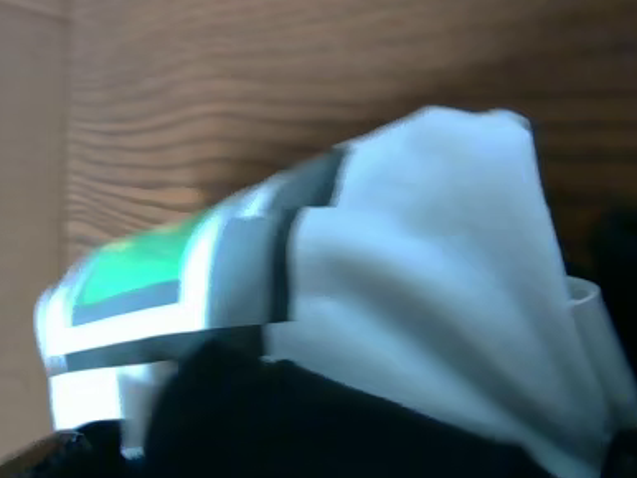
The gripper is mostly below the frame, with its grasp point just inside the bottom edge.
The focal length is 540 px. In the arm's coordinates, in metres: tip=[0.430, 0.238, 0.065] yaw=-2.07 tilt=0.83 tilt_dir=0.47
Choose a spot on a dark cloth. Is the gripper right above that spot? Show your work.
Dark cloth: at (294, 472)
Where the gripper would land: (336, 459)
Offset right in the picture ≈ 0.000 m
Offset up in the picture ≈ 0.001 m
Picture right, in the arm's axes = (cos(yaw), sin(yaw)) = (cos(-2.07), sin(-2.07)) = (-0.479, -0.878)
Picture up, in the arm's axes = (-sin(yaw), cos(yaw)) = (0.878, -0.479)
Move = offset right * picture right + offset up * picture up = 0.000 * (-0.479, -0.878) + 0.001 * (0.878, -0.479) = (0.001, 0.000) m
Goal = tip + move = (0.430, 0.238) + (0.001, 0.000) = (0.431, 0.238) m
Length of the move = sqrt(0.001^2 + 0.000^2) = 0.001 m
Lined up (within 0.02 m)? 0.001 < 0.02, so yes
